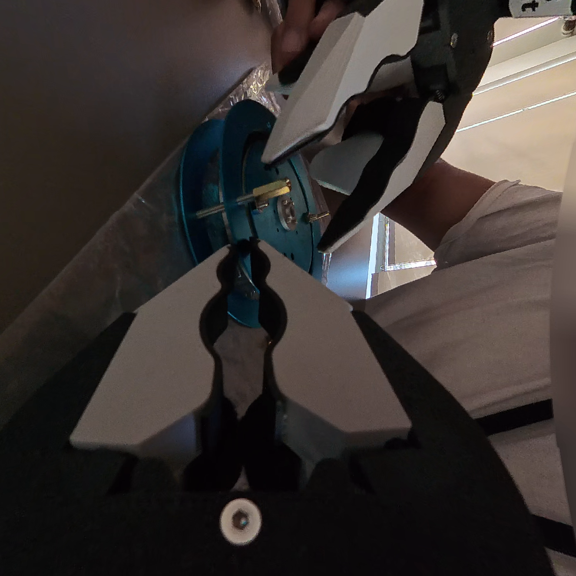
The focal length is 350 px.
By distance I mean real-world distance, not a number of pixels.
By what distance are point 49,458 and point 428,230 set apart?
444 millimetres

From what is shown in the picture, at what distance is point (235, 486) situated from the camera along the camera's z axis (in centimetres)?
16.0

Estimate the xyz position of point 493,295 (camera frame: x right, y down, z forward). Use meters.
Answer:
(0.188, 0.005, 0.351)

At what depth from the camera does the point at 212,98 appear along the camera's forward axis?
0.190 metres

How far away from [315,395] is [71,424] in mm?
48

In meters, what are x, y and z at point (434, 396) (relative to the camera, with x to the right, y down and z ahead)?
(0.030, 0.022, 0.077)

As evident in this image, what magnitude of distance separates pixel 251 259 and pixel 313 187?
0.677ft

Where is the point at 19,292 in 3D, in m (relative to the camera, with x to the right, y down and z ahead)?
(-0.072, 0.001, 0.086)

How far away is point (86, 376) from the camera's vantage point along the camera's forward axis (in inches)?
2.85

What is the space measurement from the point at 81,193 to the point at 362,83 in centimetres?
11.5

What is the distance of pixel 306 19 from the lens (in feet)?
0.579

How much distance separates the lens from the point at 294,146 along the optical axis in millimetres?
133

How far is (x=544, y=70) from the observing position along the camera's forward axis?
449.8cm

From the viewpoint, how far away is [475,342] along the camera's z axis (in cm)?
33.5

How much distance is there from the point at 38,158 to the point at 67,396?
73mm

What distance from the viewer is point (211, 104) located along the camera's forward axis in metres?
0.189

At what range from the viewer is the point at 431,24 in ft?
0.550
